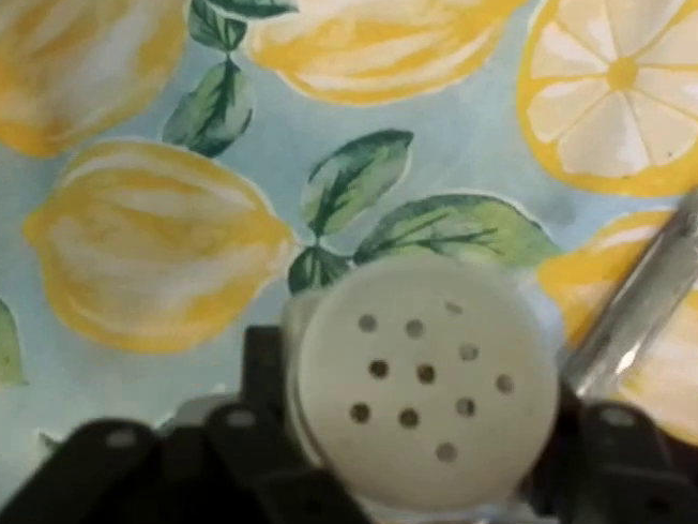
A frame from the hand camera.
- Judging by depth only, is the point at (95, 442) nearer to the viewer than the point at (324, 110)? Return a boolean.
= true
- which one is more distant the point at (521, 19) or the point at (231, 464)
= point at (521, 19)
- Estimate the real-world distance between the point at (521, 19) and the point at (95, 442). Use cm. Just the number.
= 20.3
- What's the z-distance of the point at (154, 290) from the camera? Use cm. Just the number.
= 23.8
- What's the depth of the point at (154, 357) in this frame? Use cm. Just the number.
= 23.4
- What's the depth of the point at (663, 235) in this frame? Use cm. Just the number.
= 24.5
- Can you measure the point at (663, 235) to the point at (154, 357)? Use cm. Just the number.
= 15.5
